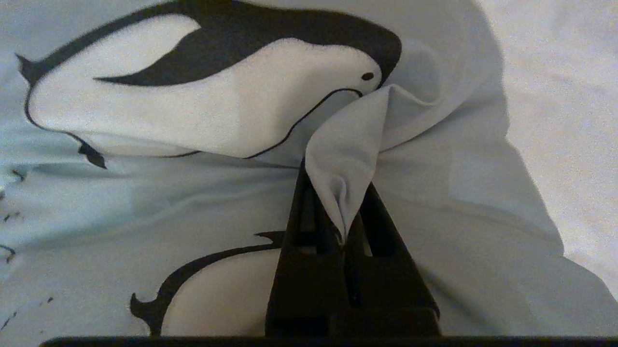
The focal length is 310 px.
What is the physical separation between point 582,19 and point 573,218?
0.710 ft

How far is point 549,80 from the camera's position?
0.367 meters

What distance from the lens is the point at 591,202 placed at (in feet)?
1.150

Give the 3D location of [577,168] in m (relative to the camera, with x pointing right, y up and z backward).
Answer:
(0.304, 0.006, -0.354)

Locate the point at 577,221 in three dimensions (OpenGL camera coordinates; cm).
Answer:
(29.5, -5.2, -34.3)

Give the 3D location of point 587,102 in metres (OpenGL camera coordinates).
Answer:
(0.331, 0.085, -0.371)

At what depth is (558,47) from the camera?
0.355 meters

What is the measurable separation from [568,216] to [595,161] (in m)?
0.079

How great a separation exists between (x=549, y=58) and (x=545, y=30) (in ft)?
0.109

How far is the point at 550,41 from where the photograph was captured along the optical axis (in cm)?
35.3

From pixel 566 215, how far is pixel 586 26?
207 mm

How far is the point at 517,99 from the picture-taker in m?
0.355

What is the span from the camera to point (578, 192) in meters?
0.350

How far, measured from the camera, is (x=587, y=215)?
34.7cm

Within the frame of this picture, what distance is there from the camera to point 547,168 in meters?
0.348

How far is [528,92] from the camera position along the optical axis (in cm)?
35.9
